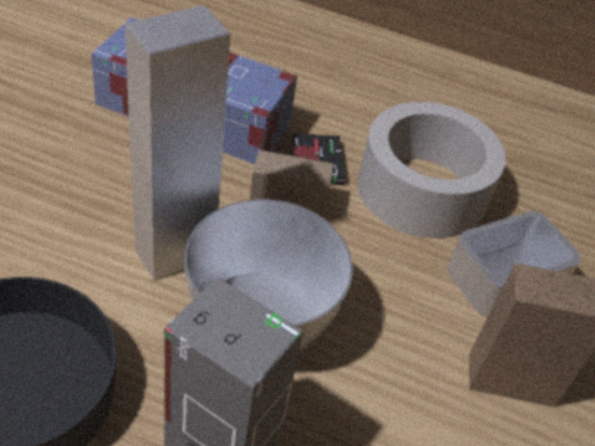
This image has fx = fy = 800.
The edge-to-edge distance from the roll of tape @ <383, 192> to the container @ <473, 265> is 2.2cm.
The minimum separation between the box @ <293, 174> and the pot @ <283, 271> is 5.2cm.
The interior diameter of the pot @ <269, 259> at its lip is 10.2cm.
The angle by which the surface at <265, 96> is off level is 0°.
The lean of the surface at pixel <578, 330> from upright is 0°.
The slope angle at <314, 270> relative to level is 74°.
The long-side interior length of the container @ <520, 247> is 6.8cm.
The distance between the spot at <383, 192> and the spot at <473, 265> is 9.0cm.
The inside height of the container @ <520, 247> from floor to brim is 3.0cm.
